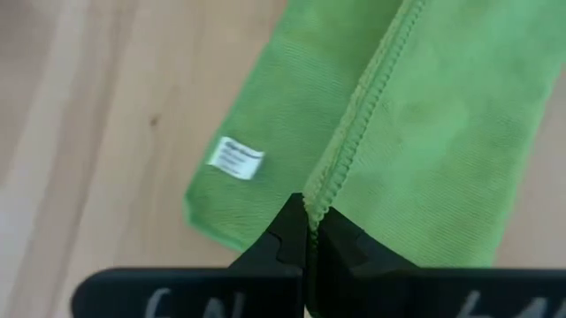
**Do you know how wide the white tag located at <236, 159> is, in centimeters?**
1.9cm

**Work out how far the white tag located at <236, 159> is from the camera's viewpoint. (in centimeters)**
17.6cm

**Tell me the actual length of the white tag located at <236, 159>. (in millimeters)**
28mm

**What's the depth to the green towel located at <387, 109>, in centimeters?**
18.4cm

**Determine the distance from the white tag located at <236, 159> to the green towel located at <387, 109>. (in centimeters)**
10.1cm

